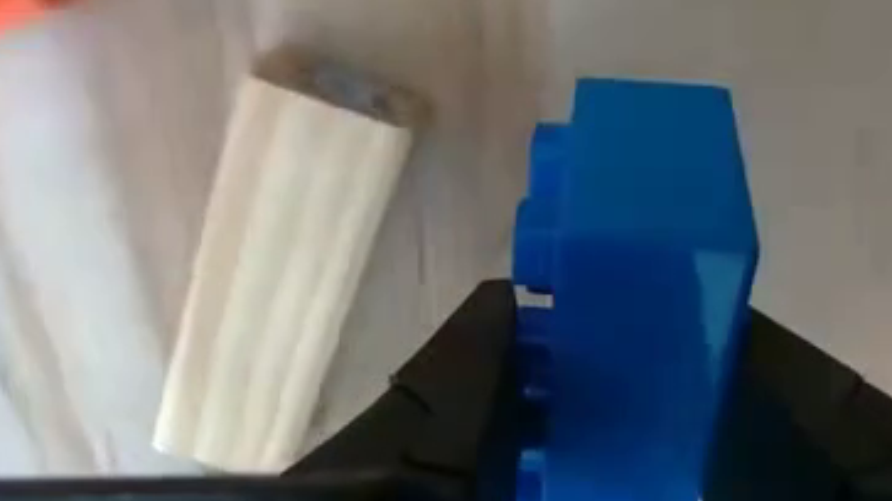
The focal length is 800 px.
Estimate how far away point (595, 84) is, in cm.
9.8
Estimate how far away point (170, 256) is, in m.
0.15
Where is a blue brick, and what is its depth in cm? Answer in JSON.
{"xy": [632, 217], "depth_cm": 7.6}
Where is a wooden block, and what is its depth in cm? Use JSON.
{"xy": [315, 136], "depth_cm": 12.3}
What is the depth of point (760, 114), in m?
0.14
